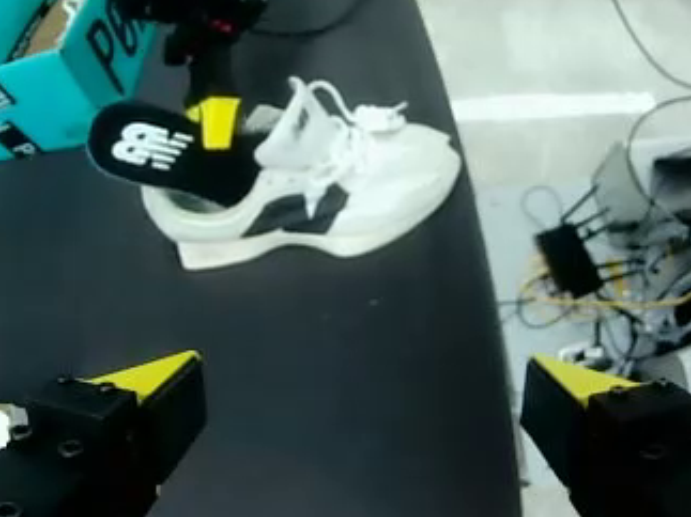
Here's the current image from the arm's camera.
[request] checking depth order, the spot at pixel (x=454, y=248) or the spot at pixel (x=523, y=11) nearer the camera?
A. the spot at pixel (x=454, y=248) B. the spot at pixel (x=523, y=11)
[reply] A
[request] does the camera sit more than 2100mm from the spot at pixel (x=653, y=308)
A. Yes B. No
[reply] B
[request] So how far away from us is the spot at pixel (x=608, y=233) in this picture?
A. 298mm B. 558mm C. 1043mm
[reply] C
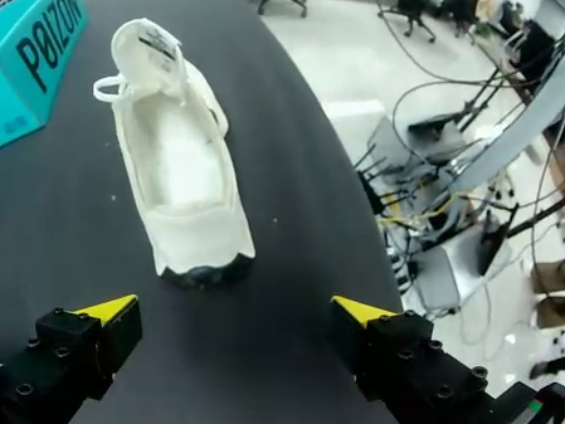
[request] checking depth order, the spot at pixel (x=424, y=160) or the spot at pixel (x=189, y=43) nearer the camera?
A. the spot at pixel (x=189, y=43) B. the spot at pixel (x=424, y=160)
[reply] A
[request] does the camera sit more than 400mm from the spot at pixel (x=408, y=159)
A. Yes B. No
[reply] A
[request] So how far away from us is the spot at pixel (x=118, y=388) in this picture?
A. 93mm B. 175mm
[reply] B
